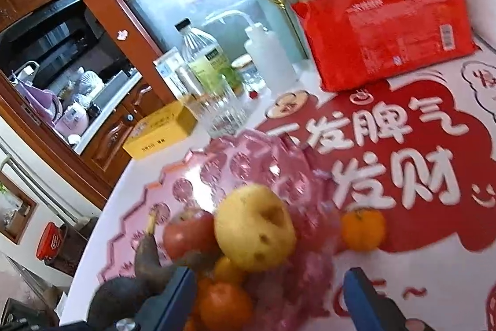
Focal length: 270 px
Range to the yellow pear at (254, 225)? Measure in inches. 7.8 inches
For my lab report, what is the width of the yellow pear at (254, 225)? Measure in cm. 6.5 centimeters
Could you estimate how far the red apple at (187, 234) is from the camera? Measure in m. 0.260 meters
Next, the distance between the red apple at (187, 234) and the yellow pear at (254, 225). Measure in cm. 9.5 centimeters
